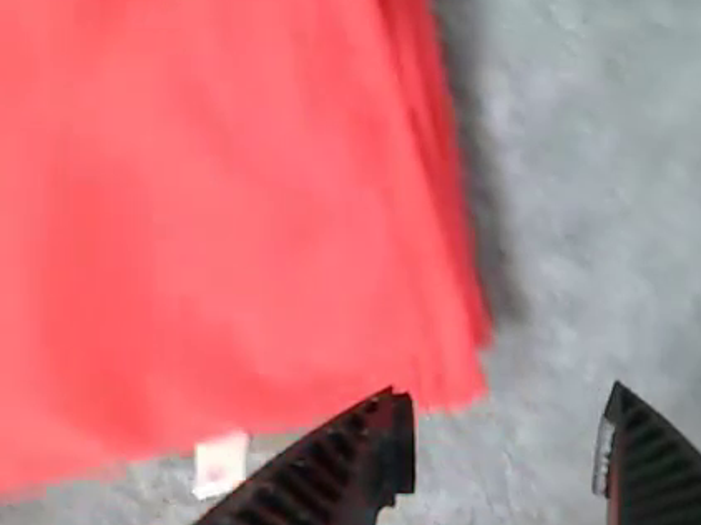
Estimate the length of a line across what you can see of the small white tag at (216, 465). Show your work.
Real span ≈ 1.4 cm
Edges: (194, 464), (244, 467)
Span in pixels = √((244 - 194)² + (467 - 464)²) = 50 px
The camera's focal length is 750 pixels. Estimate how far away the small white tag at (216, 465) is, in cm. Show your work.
Distance = focal length × real span / span in pixels = 750 × 1.4 / 50 = 21.0 cm
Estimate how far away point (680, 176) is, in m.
0.20
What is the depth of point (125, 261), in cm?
20.1
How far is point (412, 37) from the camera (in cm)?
17.5
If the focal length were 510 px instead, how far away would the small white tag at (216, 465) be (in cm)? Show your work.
Distance = focal length × real span / span in pixels = 510 × 1.4 / 50 = 14.3 cm
